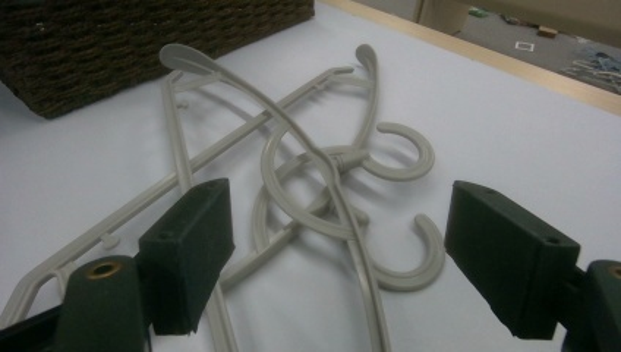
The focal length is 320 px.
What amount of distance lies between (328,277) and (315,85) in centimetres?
20.6

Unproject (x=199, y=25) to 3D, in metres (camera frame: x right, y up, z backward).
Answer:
(-0.126, 0.172, -0.364)

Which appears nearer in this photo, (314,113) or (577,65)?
(314,113)

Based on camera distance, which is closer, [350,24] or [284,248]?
[284,248]

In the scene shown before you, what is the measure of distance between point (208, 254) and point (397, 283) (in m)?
0.146

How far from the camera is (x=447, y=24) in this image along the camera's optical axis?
1863 mm

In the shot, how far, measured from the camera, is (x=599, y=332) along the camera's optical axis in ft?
0.181

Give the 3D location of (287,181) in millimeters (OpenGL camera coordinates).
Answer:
(-18, -4, -257)

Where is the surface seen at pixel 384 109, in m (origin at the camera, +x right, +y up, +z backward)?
(0.076, 0.068, -0.326)

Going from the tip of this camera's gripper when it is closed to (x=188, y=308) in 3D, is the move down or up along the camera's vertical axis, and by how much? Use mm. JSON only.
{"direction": "down", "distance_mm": 22}

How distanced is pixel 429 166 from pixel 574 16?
149.7 centimetres

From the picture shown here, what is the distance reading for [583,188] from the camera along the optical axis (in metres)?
0.255

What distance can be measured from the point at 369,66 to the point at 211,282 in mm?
329

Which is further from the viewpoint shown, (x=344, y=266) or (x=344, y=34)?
(x=344, y=34)

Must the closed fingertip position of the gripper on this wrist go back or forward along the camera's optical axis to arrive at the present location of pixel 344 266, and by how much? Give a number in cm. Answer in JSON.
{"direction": "forward", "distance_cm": 9.5}

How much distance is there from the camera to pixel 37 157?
27.3cm

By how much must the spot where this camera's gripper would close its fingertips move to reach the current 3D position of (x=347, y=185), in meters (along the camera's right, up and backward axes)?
(0.021, -0.001, -0.143)

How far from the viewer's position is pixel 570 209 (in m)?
0.241

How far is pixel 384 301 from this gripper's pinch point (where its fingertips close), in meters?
0.111

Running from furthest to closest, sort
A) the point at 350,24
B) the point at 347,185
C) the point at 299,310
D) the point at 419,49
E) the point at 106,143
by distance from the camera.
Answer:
the point at 350,24, the point at 419,49, the point at 106,143, the point at 347,185, the point at 299,310

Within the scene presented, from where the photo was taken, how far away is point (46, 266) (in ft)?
0.584

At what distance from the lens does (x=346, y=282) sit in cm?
20.0

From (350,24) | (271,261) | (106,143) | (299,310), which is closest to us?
(299,310)

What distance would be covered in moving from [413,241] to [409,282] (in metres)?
0.034

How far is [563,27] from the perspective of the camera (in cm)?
128.0

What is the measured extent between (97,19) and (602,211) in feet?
1.498

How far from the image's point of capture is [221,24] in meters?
0.382
